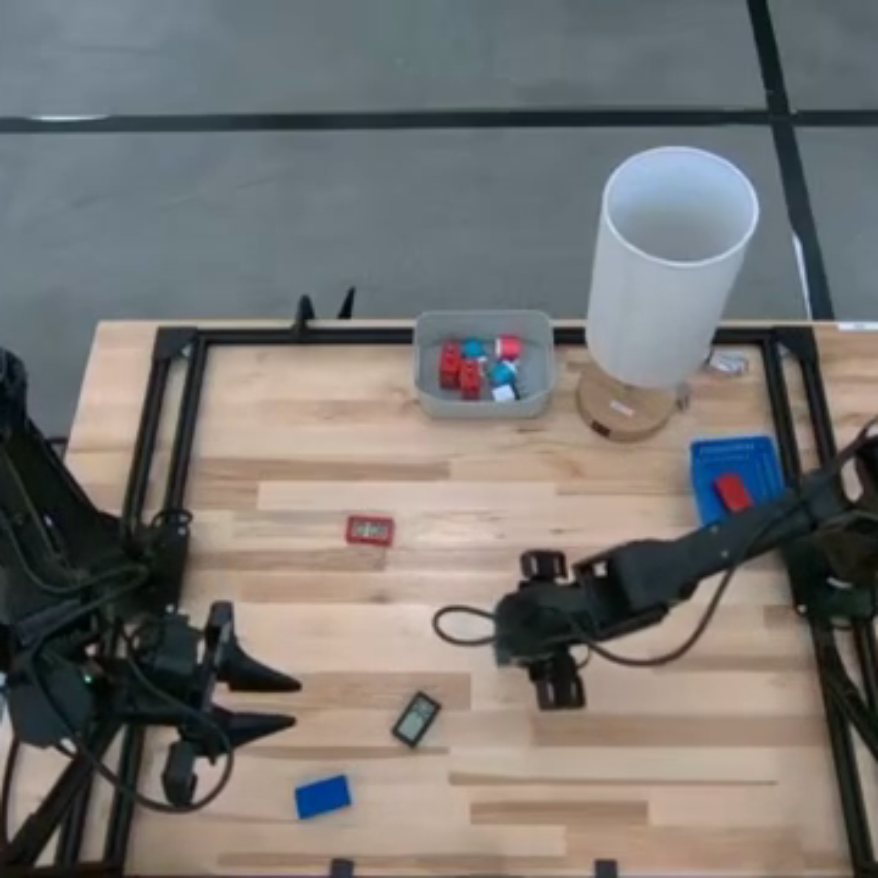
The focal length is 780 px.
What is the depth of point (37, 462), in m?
0.810
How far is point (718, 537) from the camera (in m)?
0.703
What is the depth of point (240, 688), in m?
0.734
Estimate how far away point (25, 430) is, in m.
0.786
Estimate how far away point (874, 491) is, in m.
0.685
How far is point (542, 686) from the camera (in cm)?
84.7
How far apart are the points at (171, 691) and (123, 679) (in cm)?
5.8
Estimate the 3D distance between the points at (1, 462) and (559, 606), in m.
0.525
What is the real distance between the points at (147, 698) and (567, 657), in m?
0.445
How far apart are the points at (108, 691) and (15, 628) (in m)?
0.099
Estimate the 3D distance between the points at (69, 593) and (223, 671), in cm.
15.2
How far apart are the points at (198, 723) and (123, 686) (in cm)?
7.5
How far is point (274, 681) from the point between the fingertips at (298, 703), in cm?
3.1
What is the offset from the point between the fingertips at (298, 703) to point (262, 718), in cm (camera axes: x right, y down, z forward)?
-2.7, 0.5, -2.5
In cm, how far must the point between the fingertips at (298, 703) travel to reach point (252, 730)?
4.7
